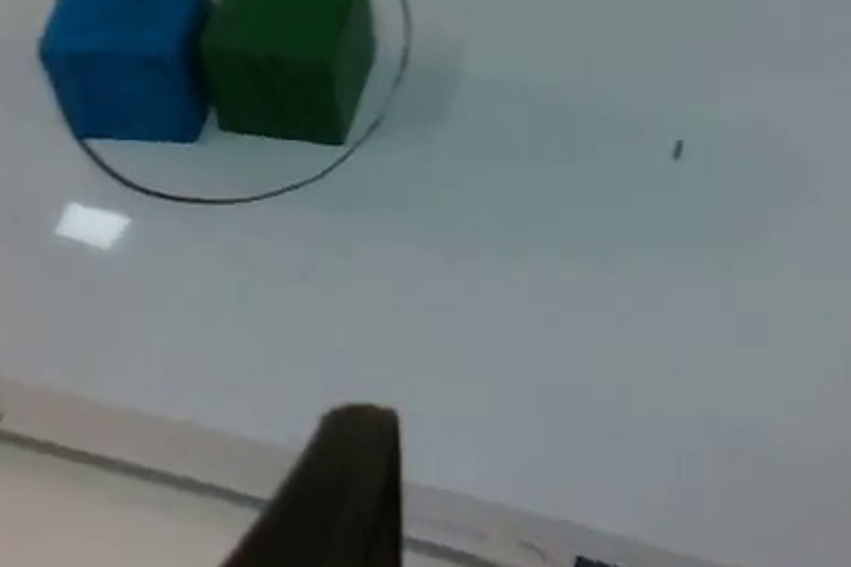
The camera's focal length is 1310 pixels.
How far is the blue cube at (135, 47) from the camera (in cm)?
44.8
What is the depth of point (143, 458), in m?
0.417
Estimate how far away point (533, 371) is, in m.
0.429
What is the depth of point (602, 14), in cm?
53.3
